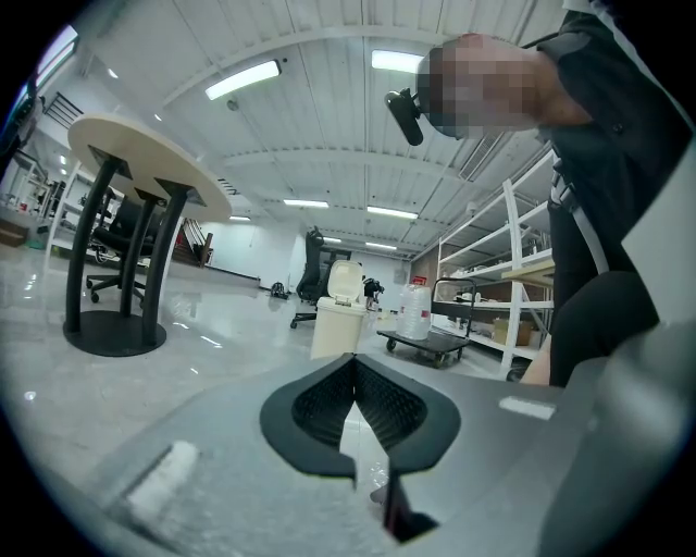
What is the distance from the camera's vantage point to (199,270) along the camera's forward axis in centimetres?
321.7

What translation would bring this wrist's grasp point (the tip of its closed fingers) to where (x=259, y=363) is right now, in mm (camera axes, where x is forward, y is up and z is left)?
(600, -401, 472)

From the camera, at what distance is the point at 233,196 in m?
4.704

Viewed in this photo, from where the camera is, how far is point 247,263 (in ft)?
17.439

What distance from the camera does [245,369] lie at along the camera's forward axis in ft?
2.043

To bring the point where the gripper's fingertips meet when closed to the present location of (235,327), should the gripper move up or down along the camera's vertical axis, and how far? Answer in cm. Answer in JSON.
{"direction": "down", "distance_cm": 37.2}

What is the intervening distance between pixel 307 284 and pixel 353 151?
2486 millimetres

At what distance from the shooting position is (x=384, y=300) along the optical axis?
20.281 ft

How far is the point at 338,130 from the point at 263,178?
2.581 m

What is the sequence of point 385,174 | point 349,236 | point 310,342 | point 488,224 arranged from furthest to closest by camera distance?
point 349,236, point 385,174, point 488,224, point 310,342

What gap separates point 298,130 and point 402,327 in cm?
328.8

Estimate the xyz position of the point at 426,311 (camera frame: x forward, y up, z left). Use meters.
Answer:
(1.262, -0.307, -0.619)

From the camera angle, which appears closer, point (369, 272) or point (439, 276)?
point (439, 276)

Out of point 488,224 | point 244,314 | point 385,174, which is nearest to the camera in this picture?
point 244,314

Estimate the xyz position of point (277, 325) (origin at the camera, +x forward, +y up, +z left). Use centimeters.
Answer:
(150.9, -51.0, 72.3)

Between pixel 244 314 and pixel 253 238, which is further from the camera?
pixel 253 238

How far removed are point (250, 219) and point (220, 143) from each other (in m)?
3.201

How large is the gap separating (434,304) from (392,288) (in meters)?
4.413

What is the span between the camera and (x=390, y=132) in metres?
2.025

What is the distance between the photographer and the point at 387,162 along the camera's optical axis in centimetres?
248.4

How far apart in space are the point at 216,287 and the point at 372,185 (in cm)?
416.7

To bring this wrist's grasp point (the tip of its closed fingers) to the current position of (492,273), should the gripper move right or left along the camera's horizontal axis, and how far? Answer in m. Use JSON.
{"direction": "right", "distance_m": 1.767}

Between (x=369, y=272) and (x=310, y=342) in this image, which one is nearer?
(x=310, y=342)

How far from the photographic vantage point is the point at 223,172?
3035 mm

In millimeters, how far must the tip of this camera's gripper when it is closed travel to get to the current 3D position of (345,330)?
559

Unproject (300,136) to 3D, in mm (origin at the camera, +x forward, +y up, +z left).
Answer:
(2320, 2413, 882)

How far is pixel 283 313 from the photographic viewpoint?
2.214 metres
